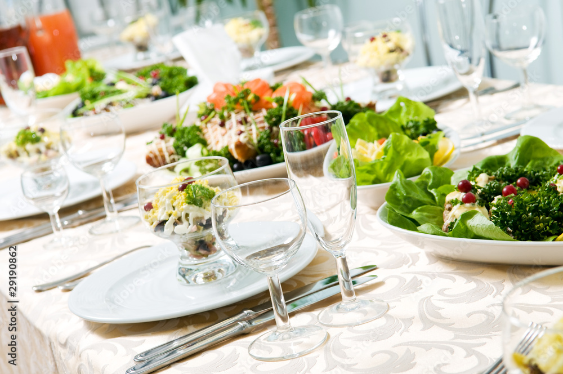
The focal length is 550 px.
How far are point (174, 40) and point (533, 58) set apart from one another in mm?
1133

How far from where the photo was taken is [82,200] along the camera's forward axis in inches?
52.7

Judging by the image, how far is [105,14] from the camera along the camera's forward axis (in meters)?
4.04

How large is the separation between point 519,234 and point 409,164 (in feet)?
1.07

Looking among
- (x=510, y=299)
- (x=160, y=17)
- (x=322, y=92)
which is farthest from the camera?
(x=160, y=17)

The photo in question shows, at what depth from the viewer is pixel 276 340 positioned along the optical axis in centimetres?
62

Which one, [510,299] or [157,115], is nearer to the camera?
[510,299]

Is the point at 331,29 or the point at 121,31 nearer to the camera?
the point at 331,29

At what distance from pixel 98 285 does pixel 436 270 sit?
0.51 m

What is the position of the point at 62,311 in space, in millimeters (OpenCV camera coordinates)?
(-332, 188, 837)

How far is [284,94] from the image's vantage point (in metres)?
1.37

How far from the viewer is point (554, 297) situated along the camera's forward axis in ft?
1.34

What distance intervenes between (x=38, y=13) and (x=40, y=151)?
8.59 feet

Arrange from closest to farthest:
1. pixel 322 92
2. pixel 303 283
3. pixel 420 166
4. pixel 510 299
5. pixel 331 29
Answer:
1. pixel 510 299
2. pixel 303 283
3. pixel 420 166
4. pixel 322 92
5. pixel 331 29

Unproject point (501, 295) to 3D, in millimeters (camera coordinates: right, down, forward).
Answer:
(245, 121, 615)

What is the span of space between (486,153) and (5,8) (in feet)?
12.6

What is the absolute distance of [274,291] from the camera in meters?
0.62

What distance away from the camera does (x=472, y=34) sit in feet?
3.66

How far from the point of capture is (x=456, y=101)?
151 cm

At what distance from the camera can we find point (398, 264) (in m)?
0.76

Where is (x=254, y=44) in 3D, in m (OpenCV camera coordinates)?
(-0.11, -0.56, 2.19)

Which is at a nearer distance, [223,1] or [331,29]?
[331,29]

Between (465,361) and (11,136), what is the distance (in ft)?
4.63
